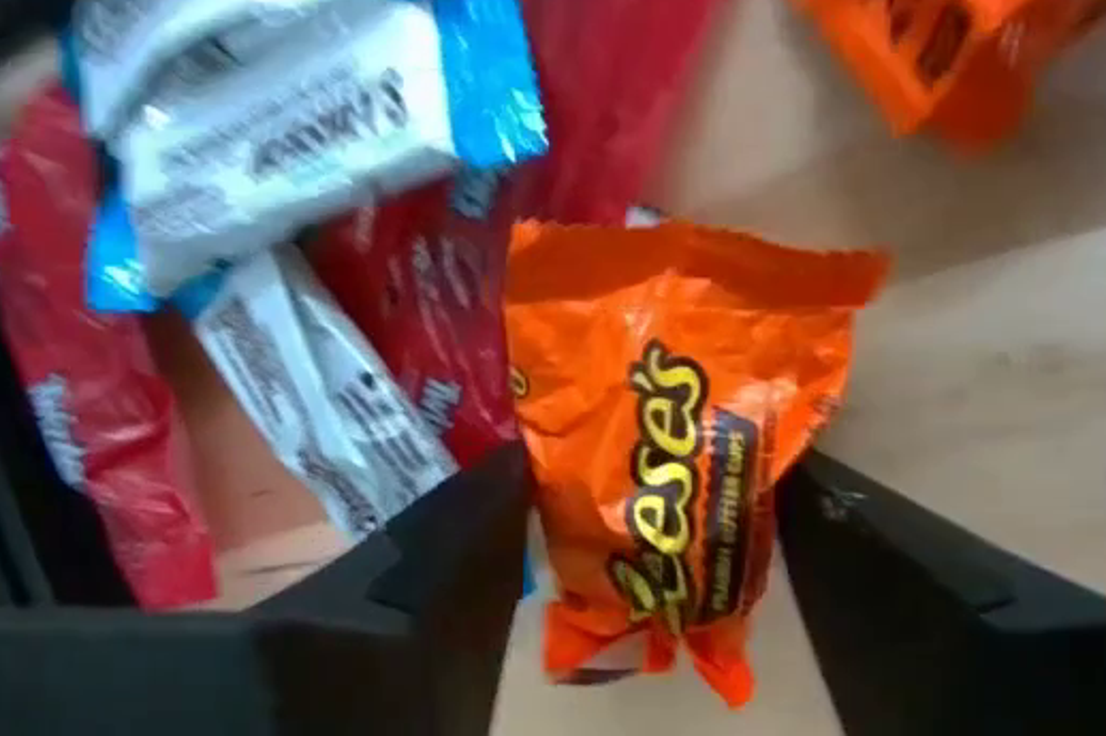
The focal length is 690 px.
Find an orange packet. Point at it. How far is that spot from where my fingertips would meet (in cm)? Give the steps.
Where the fingertips would meet: at (659, 478), depth: about 11.0 cm
Orange packet: at (680, 321), depth: about 9.0 cm
Ahead = object depth - fingertip depth = 9.0 - 11.0 = -2.0 cm
Right of the fingertips: about 0.1 cm
Down from the fingertips: about -2.4 cm
Total distance = sqrt(ahead^2 + right^2 + down^2) = sqrt((-2.0)^2 + 0.1^2 + (-2.4)^2) = 3.1 cm
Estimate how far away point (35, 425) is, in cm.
15.3
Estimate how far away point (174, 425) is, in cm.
13.9
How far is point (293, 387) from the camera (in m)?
0.127
